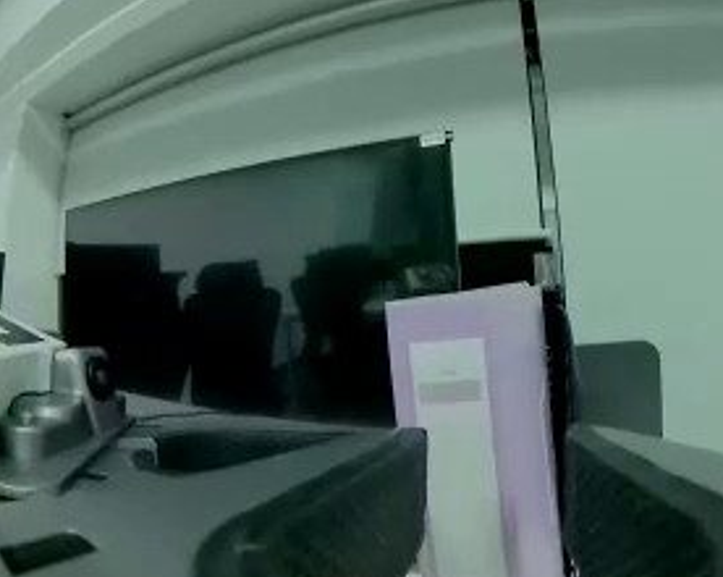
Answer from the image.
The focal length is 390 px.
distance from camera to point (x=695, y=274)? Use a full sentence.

Point (x=695, y=274) appears at a camera distance of 52.9 centimetres.

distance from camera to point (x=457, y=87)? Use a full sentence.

Point (x=457, y=87) appears at a camera distance of 74.6 centimetres.

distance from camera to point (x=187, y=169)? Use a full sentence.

Point (x=187, y=169) appears at a camera distance of 111.7 centimetres.

